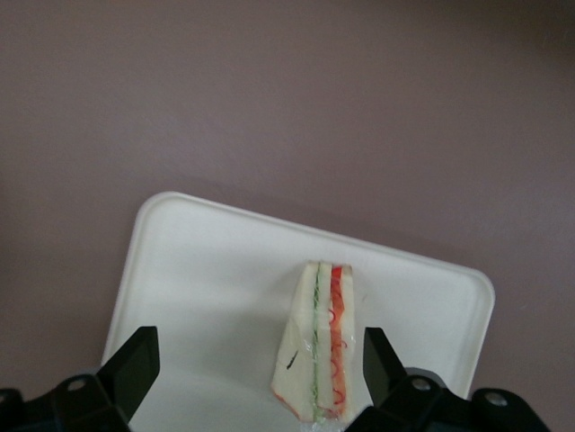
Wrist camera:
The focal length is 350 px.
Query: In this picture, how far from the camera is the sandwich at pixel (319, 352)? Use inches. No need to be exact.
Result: 12 inches
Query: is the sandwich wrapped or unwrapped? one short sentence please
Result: it looks wrapped in clear plastic.
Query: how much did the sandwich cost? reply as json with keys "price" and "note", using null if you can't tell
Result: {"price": null, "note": "can't tell the price from the photo"}
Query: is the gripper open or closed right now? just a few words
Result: it's open
